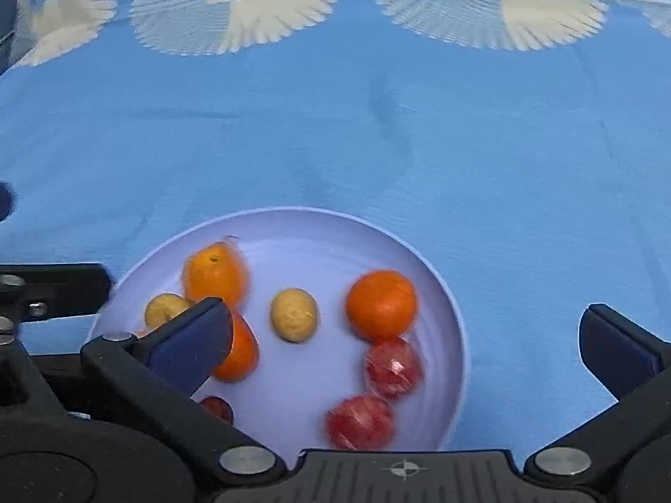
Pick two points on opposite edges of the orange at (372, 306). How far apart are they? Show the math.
Physical size ≈ 3.8 cm
Edges: (345, 311), (417, 298)
Size in the image = √((417 - 345)² + (311 - 298)²) = 73 px
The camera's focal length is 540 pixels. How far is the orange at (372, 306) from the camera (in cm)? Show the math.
Depth = focal length × physical size / size in the image = 540 × 3.8 / 73 = 28.1 cm
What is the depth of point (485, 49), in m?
0.506
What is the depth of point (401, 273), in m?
0.274
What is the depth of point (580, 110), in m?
0.431
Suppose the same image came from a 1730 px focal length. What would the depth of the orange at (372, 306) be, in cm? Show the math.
Depth = focal length × physical size / size in the image = 1730 × 3.8 / 73 = 90.1 cm
